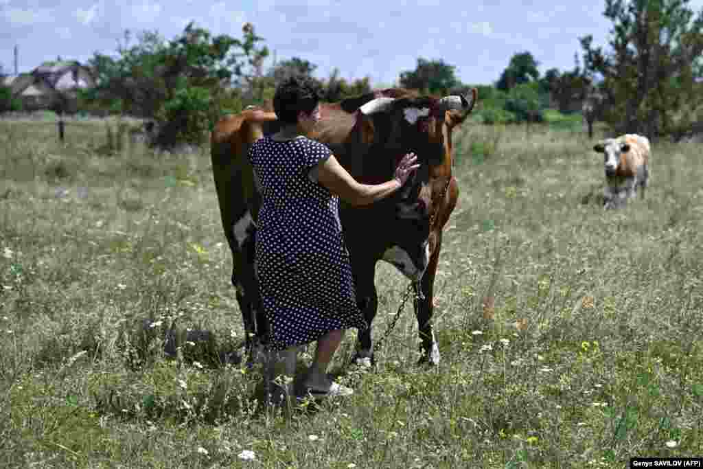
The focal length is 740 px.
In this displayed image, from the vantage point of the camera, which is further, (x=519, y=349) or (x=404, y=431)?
(x=519, y=349)

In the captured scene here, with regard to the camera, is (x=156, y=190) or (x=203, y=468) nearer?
(x=203, y=468)

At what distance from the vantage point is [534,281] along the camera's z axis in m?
6.62

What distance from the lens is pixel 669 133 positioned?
2556 cm

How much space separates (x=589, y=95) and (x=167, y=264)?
24478 millimetres

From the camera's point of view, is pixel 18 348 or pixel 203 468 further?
pixel 18 348

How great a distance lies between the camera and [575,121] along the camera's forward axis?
178 feet

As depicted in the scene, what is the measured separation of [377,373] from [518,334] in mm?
1135

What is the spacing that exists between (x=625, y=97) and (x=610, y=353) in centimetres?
2246

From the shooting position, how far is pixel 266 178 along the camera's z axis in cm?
393

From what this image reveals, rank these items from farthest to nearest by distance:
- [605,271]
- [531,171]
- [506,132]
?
[506,132]
[531,171]
[605,271]

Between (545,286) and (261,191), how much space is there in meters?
3.10

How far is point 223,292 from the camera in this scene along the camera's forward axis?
6.69 m

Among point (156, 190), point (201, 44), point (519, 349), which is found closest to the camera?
point (519, 349)

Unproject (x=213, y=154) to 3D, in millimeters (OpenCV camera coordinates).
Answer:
(-1012, -585, 5445)

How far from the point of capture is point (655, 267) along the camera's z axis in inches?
279

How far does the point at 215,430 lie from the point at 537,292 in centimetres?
319

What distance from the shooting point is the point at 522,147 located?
23.0 m

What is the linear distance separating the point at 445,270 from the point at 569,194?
6.34 m

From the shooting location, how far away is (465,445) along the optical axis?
12.5ft

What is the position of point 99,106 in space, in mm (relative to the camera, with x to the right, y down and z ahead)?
(-14747, -7504, 43312)

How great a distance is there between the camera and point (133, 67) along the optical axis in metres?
23.7

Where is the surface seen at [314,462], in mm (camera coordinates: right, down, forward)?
(-180, 1096, 3564)
